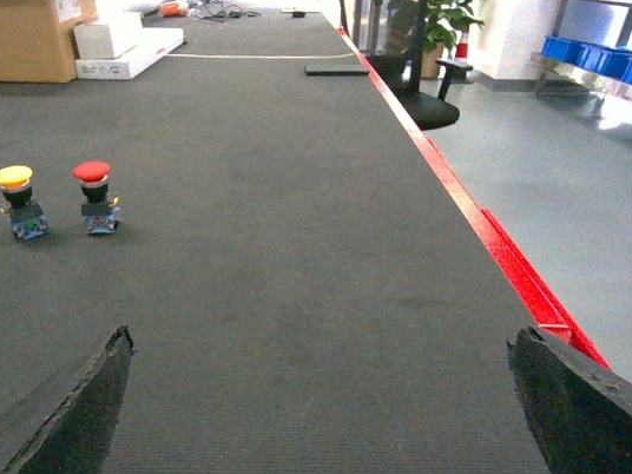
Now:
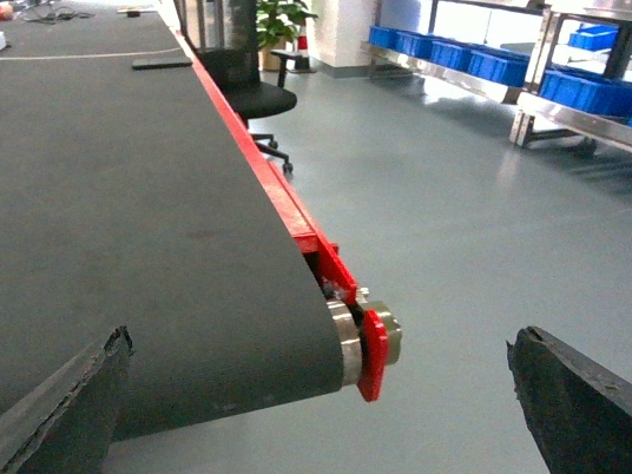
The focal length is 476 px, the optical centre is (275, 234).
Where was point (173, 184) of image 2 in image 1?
[370, 223]
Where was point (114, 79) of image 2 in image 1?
[289, 85]
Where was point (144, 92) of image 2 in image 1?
[322, 102]
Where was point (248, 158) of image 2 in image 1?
[455, 199]
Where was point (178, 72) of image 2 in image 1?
[355, 82]
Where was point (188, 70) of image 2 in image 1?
[364, 80]
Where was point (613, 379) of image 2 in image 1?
on the gripper
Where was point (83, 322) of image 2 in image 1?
[288, 409]
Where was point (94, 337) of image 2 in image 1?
[304, 437]
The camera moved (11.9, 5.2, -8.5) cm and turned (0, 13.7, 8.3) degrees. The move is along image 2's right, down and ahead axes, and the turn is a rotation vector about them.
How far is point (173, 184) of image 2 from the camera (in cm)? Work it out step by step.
Match in image 1: (370, 223)
Lens distortion: small
With the camera's turn undone = (370, 223) rotated by (0, -13.7, -8.3) degrees = (253, 218)
Parallax in x = 253 − 173 = 80 px
Pixels from centre = 253 − 275 = -22 px
Depth = (focal length × move right − pixels from centre × move ahead) / parallax = (476 × 11.9 − (-22) × (-8.5)) / 80 = (5664.4 − 187) / 80 = 5477.4 / 80 = 68.5 cm
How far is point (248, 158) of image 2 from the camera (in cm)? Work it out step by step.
Match in image 1: (455, 199)
Lens distortion: small
With the camera's turn undone = (455, 199) rotated by (0, -13.7, -8.3) degrees = (328, 185)
Parallax in x = 328 − 248 = 80 px
Pixels from centre = 328 − 275 = 53 px
Depth = (focal length × move right − pixels from centre × move ahead) / parallax = (476 × 11.9 − 53 × (-8.5)) / 80 = (5664.4 − (-450.5)) / 80 = 6114.9 / 80 = 76.4 cm
